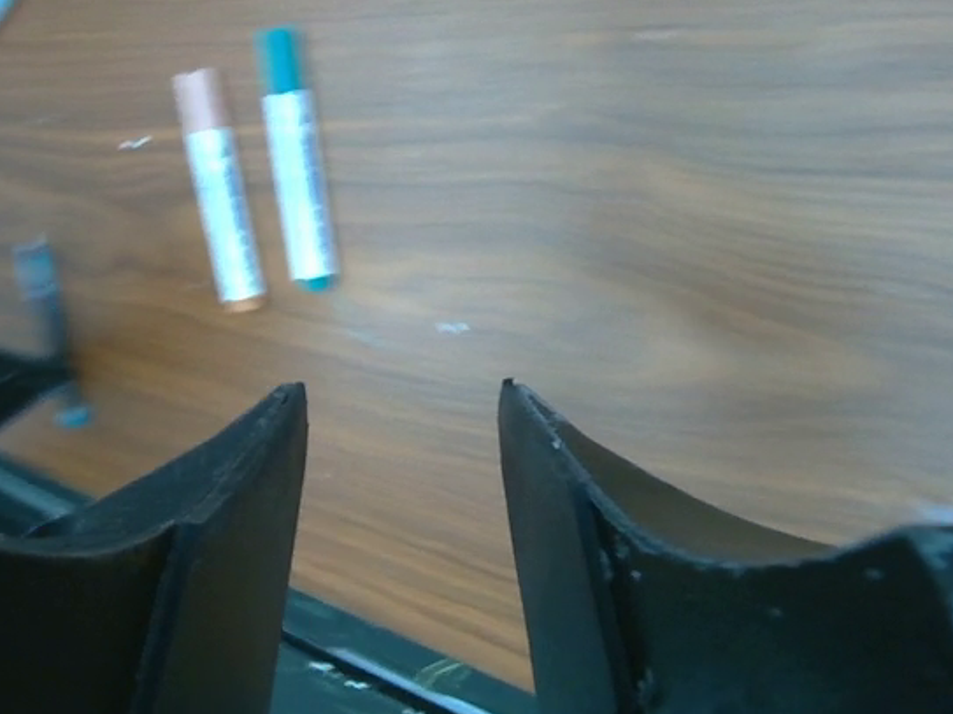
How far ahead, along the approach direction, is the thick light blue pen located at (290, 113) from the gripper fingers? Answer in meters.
0.192 metres.

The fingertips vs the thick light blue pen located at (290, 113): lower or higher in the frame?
Lower.

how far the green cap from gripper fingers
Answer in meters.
0.225 metres.

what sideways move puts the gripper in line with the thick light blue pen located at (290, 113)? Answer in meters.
Left 0.053 metres.

